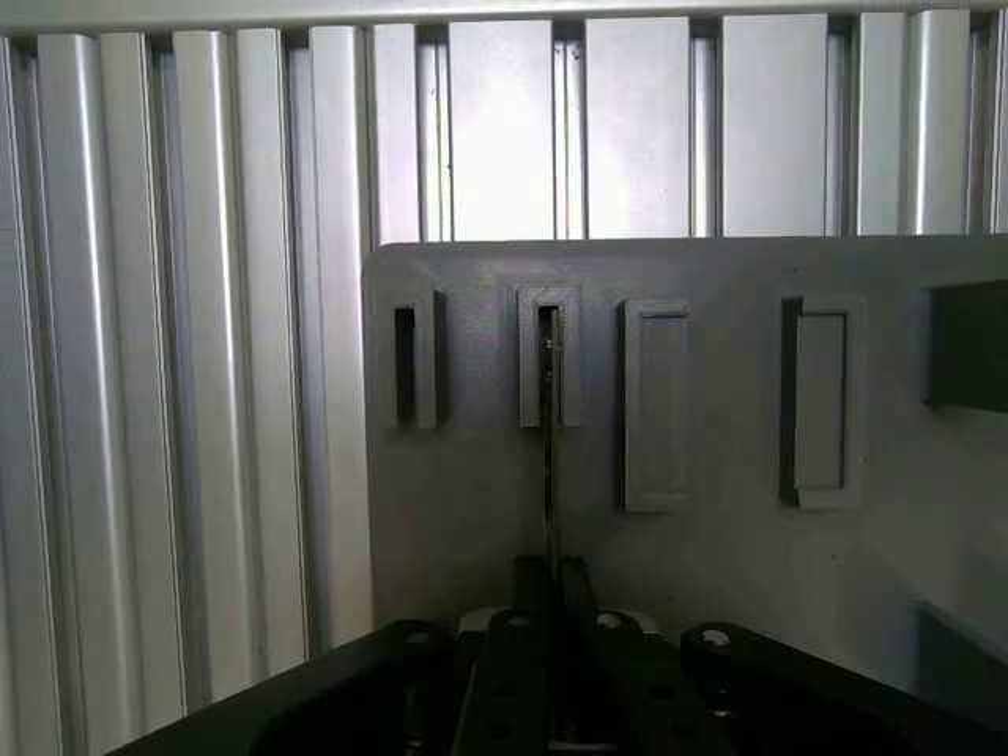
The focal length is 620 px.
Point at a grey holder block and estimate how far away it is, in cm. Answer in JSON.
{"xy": [655, 323], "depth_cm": 16.7}
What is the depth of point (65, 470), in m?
0.188
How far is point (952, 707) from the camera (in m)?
0.167
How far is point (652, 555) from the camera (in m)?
0.178
